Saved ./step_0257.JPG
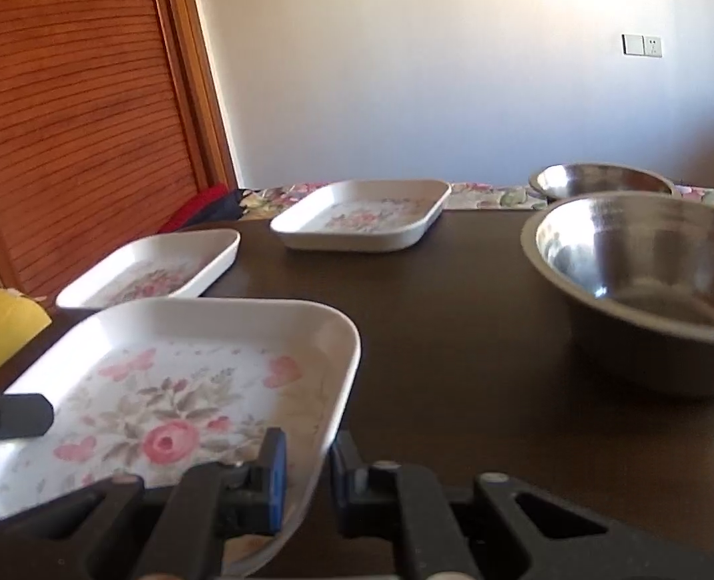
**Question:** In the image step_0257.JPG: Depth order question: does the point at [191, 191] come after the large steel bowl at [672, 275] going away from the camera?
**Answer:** Yes.

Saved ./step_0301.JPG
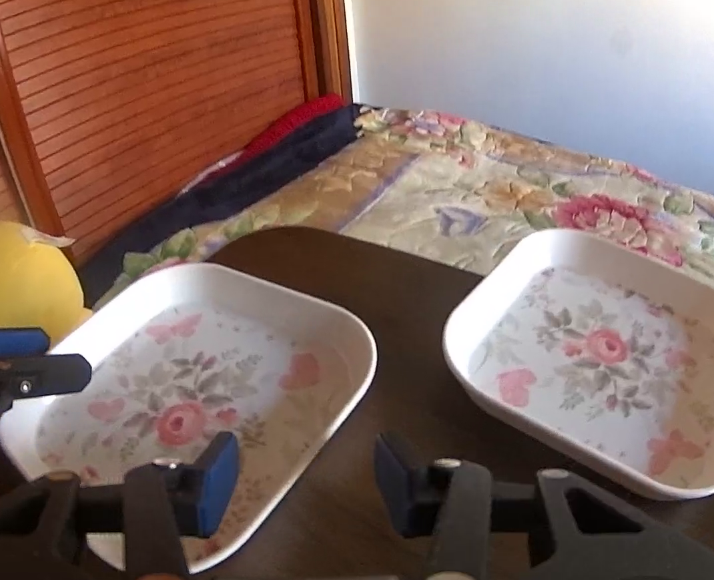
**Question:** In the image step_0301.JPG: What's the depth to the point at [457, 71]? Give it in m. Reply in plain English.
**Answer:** The camera sees the point at [457, 71] at a depth of 1.736 meters.

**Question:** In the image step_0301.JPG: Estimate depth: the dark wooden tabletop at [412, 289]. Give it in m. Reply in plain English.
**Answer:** The camera sees the dark wooden tabletop at [412, 289] at a depth of 0.264 meters.

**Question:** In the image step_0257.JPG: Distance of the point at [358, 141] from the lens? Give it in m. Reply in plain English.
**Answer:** From where the picture was taken, the point at [358, 141] is about 2.082 meters away.

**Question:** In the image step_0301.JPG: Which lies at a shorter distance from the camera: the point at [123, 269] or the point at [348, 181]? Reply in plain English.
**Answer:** Of the point at [348, 181] and the point at [123, 269], the one nearer the lens is the point at [123, 269].

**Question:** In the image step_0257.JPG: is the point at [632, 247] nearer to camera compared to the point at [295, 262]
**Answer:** Yes.

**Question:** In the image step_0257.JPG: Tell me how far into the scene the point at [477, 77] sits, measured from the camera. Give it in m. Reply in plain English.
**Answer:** Relative to the camera, the point at [477, 77] sits at a depth of 1.809 meters.

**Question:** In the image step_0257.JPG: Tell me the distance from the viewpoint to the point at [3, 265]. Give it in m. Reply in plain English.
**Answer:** The camera sees the point at [3, 265] at a depth of 0.723 meters.

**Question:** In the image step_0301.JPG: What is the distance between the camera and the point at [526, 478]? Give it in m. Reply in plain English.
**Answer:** By my estimate, the point at [526, 478] is 0.169 meters from the camera.

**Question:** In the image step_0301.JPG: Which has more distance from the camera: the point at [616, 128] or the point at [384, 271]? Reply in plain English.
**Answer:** From the camera's viewpoint, the farther of the point at [384, 271] and the point at [616, 128] is the point at [616, 128].

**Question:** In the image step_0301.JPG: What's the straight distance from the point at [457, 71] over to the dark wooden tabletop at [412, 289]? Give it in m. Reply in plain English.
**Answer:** The Euclidean distance from the point at [457, 71] to the dark wooden tabletop at [412, 289] measures 1.731 meters.

